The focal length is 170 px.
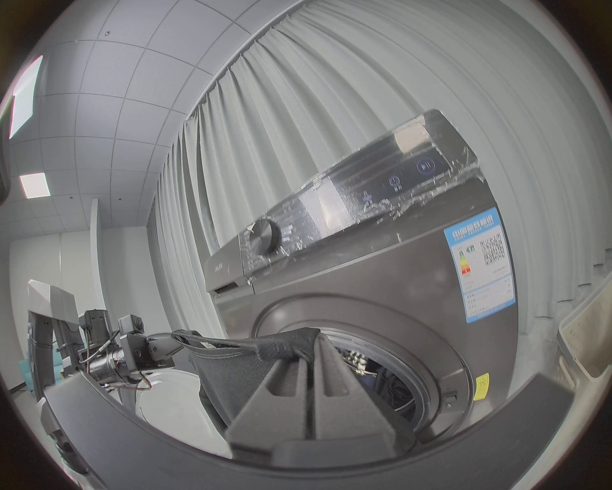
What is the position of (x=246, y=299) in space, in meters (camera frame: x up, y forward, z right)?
(-0.112, 0.321, -0.122)

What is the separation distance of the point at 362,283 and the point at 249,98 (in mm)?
1542

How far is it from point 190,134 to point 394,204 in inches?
85.14

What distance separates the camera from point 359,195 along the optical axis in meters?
0.182

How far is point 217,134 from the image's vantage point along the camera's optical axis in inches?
46.77

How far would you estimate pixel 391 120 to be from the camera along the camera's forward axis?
59.1 cm

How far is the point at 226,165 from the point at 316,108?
778mm

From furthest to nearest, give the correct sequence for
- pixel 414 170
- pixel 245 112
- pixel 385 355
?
pixel 245 112
pixel 385 355
pixel 414 170

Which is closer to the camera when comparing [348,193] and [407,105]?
[348,193]

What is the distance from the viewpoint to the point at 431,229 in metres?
0.148

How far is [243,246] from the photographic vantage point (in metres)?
0.312

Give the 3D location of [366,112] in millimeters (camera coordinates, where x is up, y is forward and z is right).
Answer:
(640, 641, 290)

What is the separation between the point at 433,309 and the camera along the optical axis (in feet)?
0.499

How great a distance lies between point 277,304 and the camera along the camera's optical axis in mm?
279

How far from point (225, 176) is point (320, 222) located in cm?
121.8

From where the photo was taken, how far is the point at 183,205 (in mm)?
1345

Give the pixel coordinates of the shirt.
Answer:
(236, 369)
